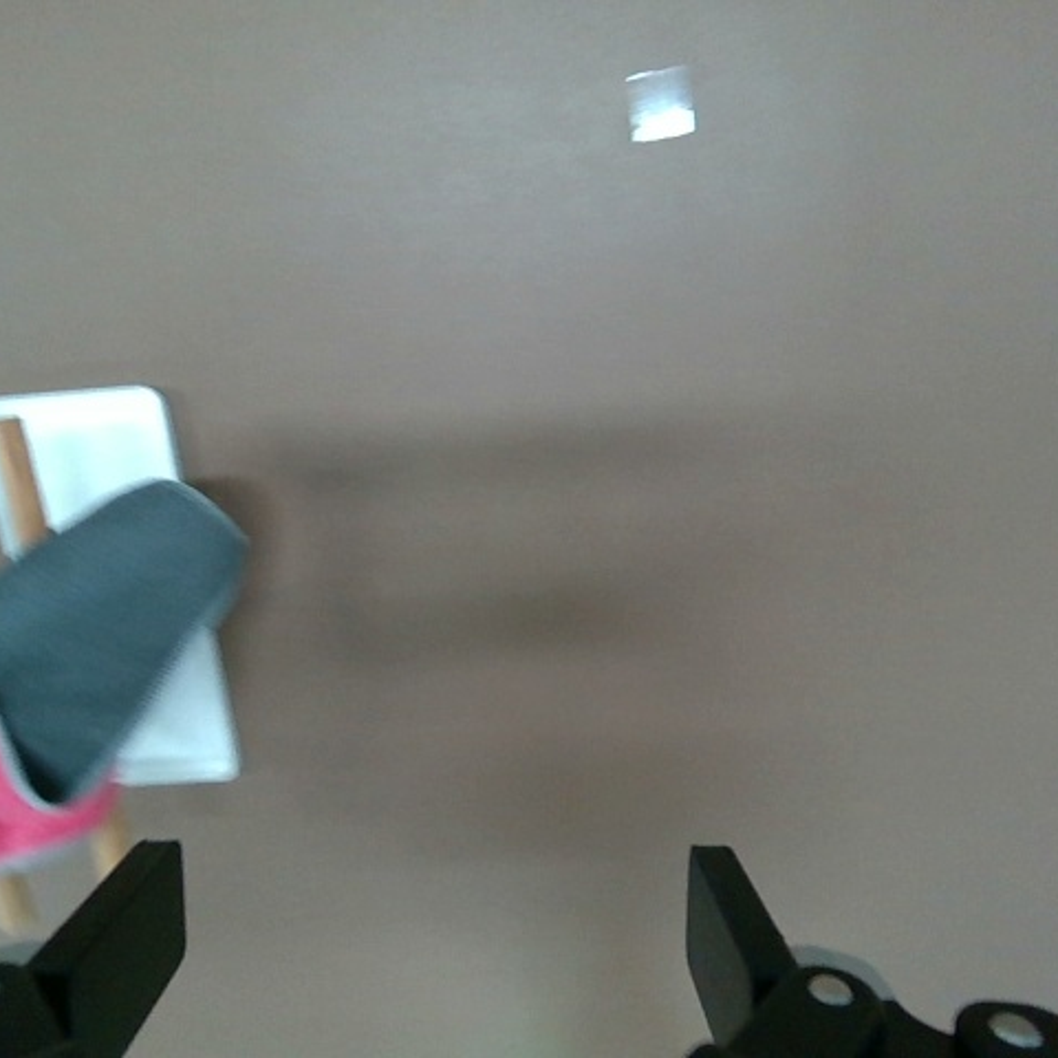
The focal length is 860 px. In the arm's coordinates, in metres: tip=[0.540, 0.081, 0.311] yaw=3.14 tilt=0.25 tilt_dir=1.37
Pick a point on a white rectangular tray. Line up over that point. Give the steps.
White rectangular tray: pixel (98, 441)
Going straight down, the gripper lands at: (502, 461)
Offset right in the image ≈ -0.222 m
Offset up in the image ≈ 0.016 m
Image right, in the arm's axes = (cos(yaw), sin(yaw)) = (cos(3.14), sin(3.14)) = (-1.000, 0.002)
Image up, in the arm's axes = (-sin(yaw), cos(yaw)) = (-0.002, -1.000)
Move = offset right · image right + offset up · image up = -0.222 · (-1.000, 0.002) + 0.016 · (-0.002, -1.000) = (0.222, -0.016) m
Goal = tip + move = (0.540, 0.081) + (0.222, -0.016) = (0.762, 0.065) m
Length of the move = √(0.222² + (-0.016)²) = 0.223 m
Lined up to begin with (within 0.02 m)? 0.223 ≥ 0.02, so no
